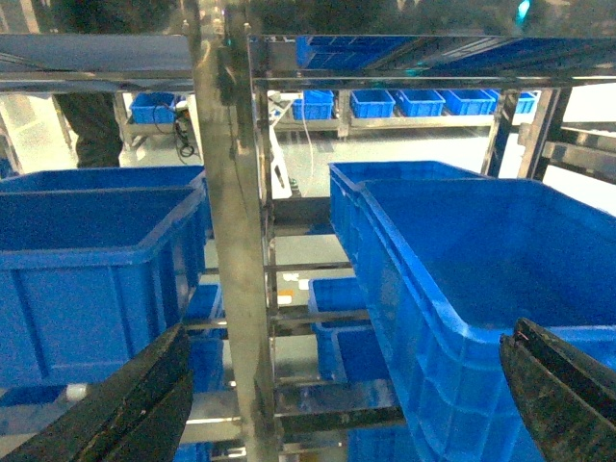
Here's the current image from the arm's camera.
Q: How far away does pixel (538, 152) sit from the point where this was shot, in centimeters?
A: about 103.2cm
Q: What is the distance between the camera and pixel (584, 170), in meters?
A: about 0.883m
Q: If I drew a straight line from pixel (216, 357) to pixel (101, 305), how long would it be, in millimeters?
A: about 528mm
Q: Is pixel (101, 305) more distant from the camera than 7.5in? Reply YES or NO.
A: YES
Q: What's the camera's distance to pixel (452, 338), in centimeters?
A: about 28.7cm
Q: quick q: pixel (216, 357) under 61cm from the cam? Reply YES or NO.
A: NO
